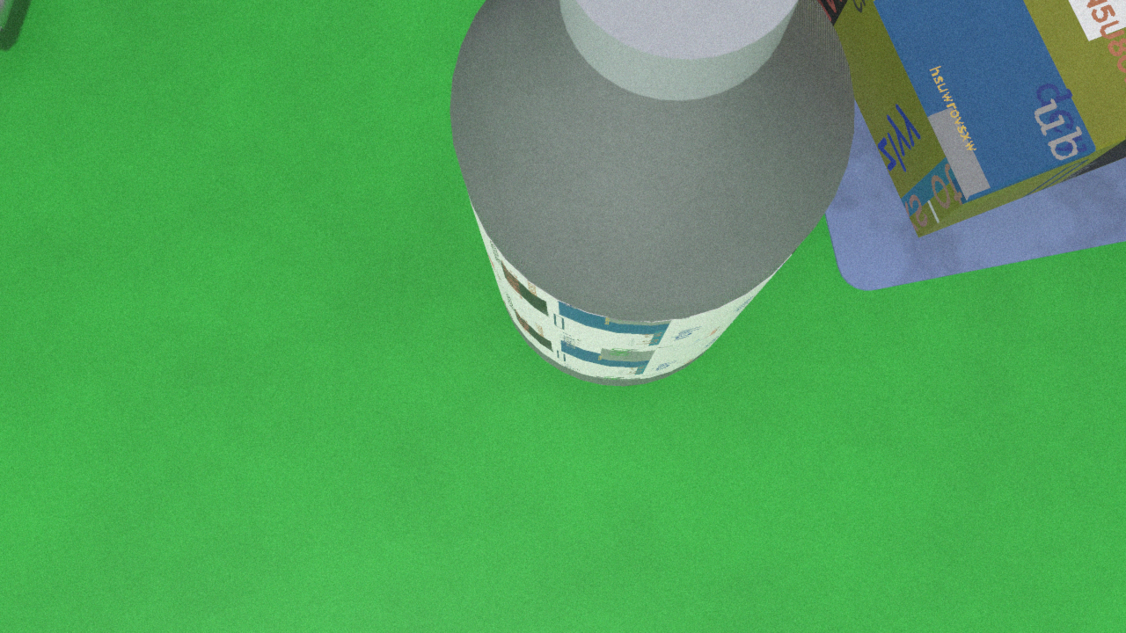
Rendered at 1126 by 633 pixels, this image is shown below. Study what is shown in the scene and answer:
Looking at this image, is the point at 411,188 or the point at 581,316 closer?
the point at 581,316

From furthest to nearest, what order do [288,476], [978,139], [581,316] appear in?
[288,476] → [978,139] → [581,316]

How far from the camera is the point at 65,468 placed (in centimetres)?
29.4

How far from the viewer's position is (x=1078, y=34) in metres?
0.27

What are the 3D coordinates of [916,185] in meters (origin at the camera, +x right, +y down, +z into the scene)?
(0.093, -0.035, 0.290)

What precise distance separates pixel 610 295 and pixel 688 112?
3.9cm

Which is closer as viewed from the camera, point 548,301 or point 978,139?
point 548,301

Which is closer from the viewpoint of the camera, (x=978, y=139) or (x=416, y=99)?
(x=978, y=139)

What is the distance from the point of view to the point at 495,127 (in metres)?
0.17

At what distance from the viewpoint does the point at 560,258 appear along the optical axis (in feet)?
0.56

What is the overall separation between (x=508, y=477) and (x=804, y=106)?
160 millimetres

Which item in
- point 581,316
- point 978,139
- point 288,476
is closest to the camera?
point 581,316

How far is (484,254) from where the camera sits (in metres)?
0.30

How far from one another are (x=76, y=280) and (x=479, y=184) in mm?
176

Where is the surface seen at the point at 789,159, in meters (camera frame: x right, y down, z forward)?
(0.034, -0.023, 0.162)

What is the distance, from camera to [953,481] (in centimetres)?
29.2

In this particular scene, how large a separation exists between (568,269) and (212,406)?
0.523ft

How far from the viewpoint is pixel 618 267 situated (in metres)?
0.17

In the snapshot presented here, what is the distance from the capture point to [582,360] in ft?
0.84

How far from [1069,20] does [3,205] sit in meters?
0.29

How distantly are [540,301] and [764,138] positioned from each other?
0.211 ft

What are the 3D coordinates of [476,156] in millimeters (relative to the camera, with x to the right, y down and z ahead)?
(-14, -25, 174)

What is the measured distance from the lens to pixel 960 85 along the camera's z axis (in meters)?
0.27
